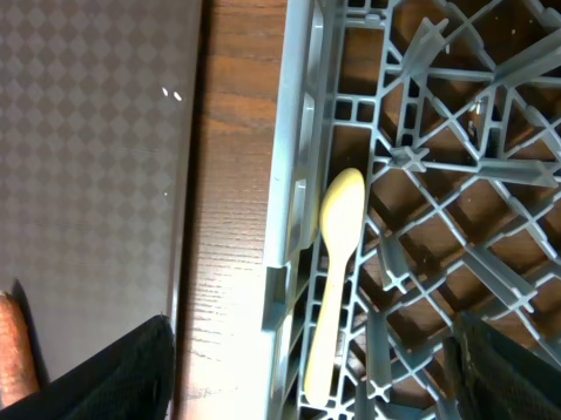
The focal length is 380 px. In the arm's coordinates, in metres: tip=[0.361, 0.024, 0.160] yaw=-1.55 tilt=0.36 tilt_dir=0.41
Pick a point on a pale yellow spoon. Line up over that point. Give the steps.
Pale yellow spoon: at (340, 221)
Where the gripper would land: (337, 246)
Gap right in the image ≈ 0.002 m
Gap up in the image ≈ 0.015 m
Image right, in the arm's axes = (cos(yaw), sin(yaw)) = (cos(-1.55), sin(-1.55)) = (0.021, -1.000)
Image up, in the arm's axes = (-sin(yaw), cos(yaw)) = (1.000, 0.021)
Move = gap right × image right + gap up × image up = 0.002 × (0.021, -1.000) + 0.015 × (1.000, 0.021) = (0.015, -0.002) m
Goal = tip + move = (0.361, 0.024) + (0.015, -0.002) = (0.376, 0.022) m
Distance to move = √(0.015² + (-0.002)²) = 0.015 m
Lined up before the move (within 0.02 m)? 0.015 < 0.02, so yes
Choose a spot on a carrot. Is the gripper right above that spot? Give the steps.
Carrot: at (18, 378)
Where the gripper would land: (337, 246)
Gap right in the image ≈ -0.250 m
Gap up in the image ≈ -0.120 m
Image right, in the arm's axes = (cos(yaw), sin(yaw)) = (cos(-1.55), sin(-1.55)) = (0.021, -1.000)
Image up, in the arm's axes = (-sin(yaw), cos(yaw)) = (1.000, 0.021)
Move = gap right × image right + gap up × image up = -0.250 × (0.021, -1.000) + (-0.120) × (1.000, 0.021) = (-0.125, 0.247) m
Goal = tip + move = (0.361, 0.024) + (-0.125, 0.247) = (0.236, 0.271) m
Distance to move = √((-0.125)² + 0.247²) = 0.277 m
Lined up (within 0.02 m)? 0.277 ≥ 0.02, so no
